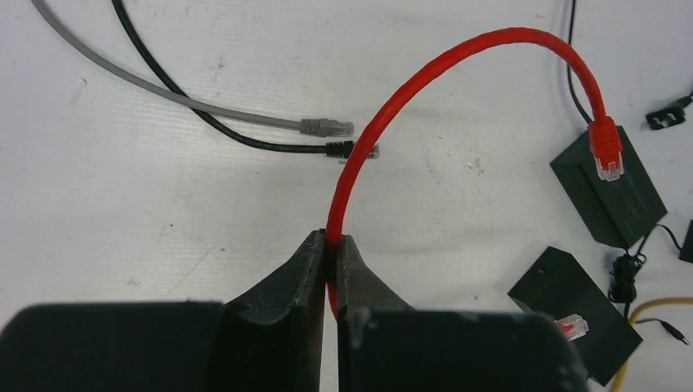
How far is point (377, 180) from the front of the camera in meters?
0.311

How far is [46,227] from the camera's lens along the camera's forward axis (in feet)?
0.854

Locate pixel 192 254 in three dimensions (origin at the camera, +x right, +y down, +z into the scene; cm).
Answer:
(-12.3, 4.3, 28.4)

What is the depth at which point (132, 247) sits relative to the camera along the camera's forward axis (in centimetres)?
27.4

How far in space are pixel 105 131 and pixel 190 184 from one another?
0.071m

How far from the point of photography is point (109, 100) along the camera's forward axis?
0.853ft

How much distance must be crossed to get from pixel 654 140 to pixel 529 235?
0.581 feet

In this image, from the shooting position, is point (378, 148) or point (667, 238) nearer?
point (378, 148)

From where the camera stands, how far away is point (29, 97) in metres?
0.249

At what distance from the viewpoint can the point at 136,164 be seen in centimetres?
26.9

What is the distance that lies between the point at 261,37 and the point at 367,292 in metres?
0.255

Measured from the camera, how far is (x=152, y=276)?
0.917ft

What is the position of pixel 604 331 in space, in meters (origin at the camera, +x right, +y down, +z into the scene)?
(0.260, 0.131, 0.349)

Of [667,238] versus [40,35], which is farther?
[667,238]

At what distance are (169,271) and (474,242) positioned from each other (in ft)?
0.888

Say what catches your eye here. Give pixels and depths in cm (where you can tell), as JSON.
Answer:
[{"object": "black power brick", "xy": [621, 200], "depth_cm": 32.5}, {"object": "red cable", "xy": [386, 109]}, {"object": "grey cable", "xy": [204, 108]}, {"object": "ribbed black box", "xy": [556, 286], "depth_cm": 33.0}, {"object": "black cable", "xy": [245, 138]}, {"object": "white bench", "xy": [122, 212], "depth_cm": 27.0}]

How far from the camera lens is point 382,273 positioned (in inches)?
12.61

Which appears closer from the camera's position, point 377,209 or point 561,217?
point 377,209
